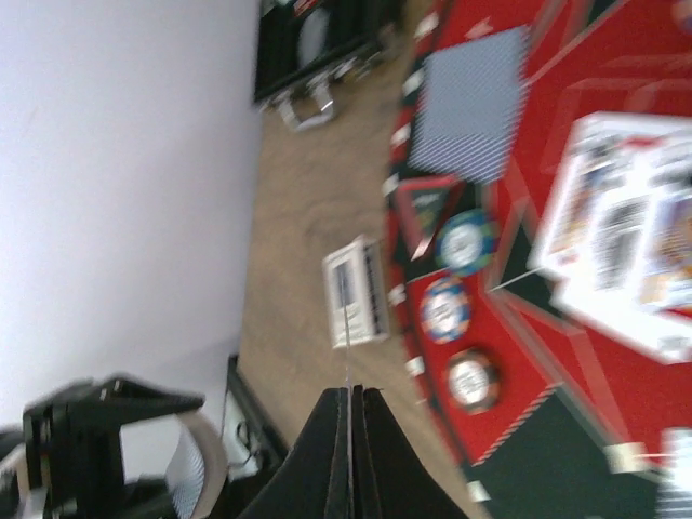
[INFO] estimated 3D distance, pixel x=201, y=484 to pixel x=439, y=50 (centimetres): 33.5
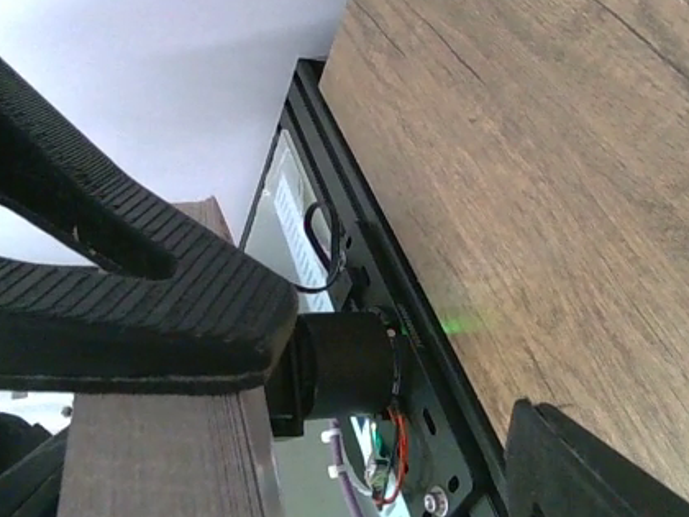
[INFO] estimated 3D distance, pixel x=330, y=432 to pixel x=387, y=58 (centimetres): 26.6
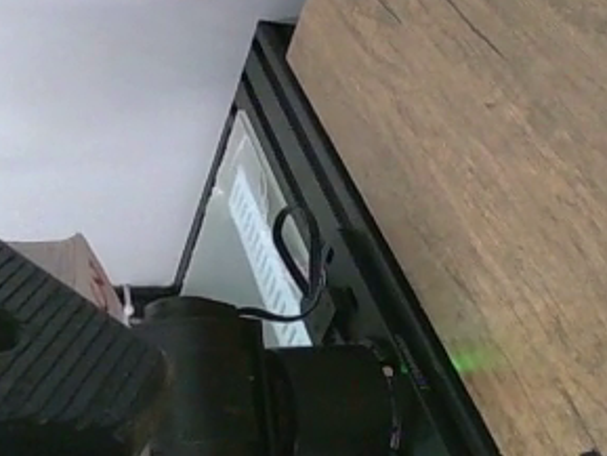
[INFO] estimated 3D distance, pixel x=408, y=280 to pixel x=513, y=150 (centimetres): 9.6
